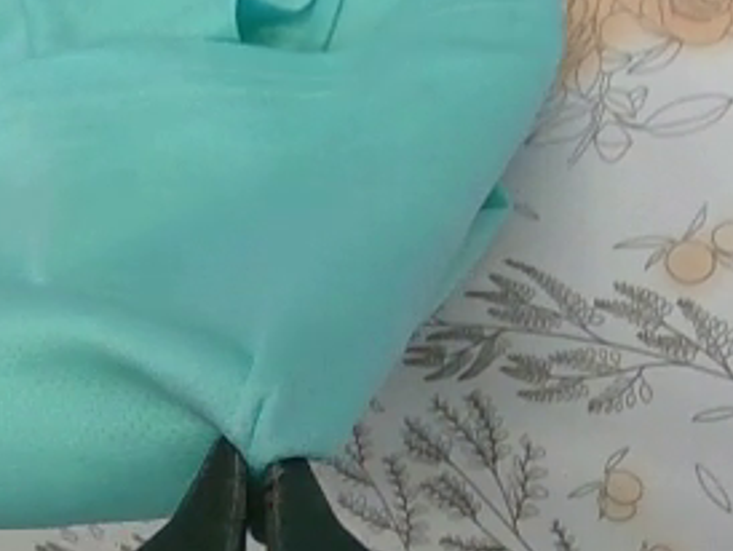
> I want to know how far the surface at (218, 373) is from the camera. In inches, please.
6.1 inches.
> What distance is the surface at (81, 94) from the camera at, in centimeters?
29.5 centimeters.
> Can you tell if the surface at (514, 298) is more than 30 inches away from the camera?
No.
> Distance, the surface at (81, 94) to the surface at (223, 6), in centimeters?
4.7 centimeters.
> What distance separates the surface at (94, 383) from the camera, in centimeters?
16.3 centimeters.
